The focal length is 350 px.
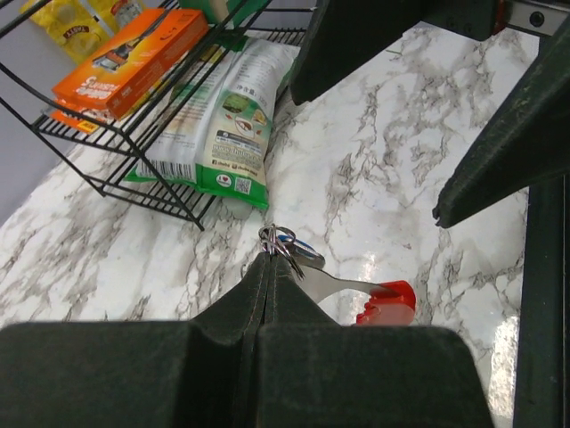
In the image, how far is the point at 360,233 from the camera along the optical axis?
0.40 metres

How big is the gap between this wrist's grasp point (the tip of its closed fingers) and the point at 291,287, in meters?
0.05

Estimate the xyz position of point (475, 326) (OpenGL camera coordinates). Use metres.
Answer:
(0.172, -0.099, -0.316)

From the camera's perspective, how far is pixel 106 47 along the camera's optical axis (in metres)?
0.43

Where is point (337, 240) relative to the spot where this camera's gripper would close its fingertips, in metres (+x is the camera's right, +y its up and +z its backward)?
(0.064, -0.006, -0.247)

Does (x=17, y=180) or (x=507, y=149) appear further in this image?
(x=17, y=180)

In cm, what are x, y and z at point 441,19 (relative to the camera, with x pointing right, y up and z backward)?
(7.4, 9.5, -16.5)

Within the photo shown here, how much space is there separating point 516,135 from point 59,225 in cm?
58.7

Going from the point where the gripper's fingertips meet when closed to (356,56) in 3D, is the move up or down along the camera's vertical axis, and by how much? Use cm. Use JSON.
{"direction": "up", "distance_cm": 9.6}

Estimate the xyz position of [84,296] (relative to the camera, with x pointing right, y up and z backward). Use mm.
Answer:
(-255, -98, -434)

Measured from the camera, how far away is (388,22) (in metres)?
0.16

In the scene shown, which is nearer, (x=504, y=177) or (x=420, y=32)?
(x=504, y=177)

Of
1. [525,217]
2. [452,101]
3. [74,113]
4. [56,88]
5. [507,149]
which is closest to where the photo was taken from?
[507,149]

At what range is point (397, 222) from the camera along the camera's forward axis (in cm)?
39.2

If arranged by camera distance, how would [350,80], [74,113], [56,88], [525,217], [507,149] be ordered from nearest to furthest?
[507,149] < [74,113] < [525,217] < [56,88] < [350,80]

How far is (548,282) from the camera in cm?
32.5

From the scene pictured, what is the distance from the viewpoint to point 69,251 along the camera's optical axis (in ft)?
1.58

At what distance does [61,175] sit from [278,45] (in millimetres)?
416

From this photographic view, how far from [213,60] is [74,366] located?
0.48 meters

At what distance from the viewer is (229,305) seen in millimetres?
90

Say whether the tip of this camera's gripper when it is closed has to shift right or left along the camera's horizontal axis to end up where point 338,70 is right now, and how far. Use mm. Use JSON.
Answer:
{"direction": "right", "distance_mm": 31}

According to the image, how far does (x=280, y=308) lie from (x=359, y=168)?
0.38 m

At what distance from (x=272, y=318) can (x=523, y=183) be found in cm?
8.8

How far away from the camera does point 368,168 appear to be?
1.459ft

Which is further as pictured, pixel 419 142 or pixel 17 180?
pixel 17 180

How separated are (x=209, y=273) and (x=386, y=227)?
8.28 inches

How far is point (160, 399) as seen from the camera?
0.100ft
